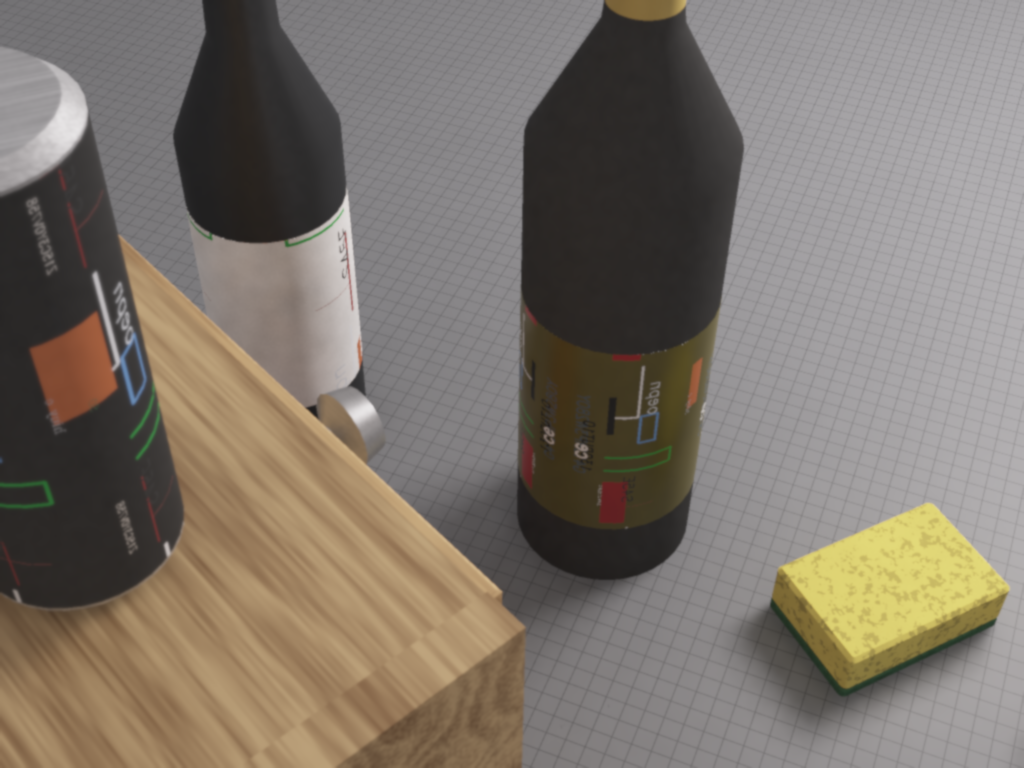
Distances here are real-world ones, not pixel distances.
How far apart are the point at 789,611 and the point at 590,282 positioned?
20.8 centimetres

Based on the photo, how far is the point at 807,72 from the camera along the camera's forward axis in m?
1.021

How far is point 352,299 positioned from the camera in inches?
28.09

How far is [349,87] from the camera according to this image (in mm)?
1003

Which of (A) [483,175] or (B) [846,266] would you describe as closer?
(B) [846,266]

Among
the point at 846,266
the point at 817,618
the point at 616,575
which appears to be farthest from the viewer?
the point at 846,266

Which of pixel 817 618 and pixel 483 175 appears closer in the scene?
pixel 817 618

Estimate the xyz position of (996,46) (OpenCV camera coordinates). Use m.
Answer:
(0.356, -0.248, 1.047)

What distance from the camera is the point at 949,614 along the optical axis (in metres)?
0.654

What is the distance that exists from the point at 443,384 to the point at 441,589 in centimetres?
43.8

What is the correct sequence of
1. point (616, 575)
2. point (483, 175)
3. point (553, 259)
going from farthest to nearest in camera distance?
point (483, 175), point (616, 575), point (553, 259)

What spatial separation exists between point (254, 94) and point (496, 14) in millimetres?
497

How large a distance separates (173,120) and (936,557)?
586mm

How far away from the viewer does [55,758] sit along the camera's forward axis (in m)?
0.328

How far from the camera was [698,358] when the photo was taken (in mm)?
615

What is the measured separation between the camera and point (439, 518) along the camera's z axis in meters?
0.730

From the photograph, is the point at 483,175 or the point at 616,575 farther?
the point at 483,175

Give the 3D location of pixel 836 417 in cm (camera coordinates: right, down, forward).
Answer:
(17.8, 1.8, 78.2)

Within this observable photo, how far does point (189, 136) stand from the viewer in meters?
0.628

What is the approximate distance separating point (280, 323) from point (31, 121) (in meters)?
0.411

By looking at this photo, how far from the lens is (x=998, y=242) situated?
0.889 m

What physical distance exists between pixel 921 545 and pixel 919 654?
2.04 inches

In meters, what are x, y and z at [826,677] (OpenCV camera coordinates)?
(0.146, 0.136, 0.662)
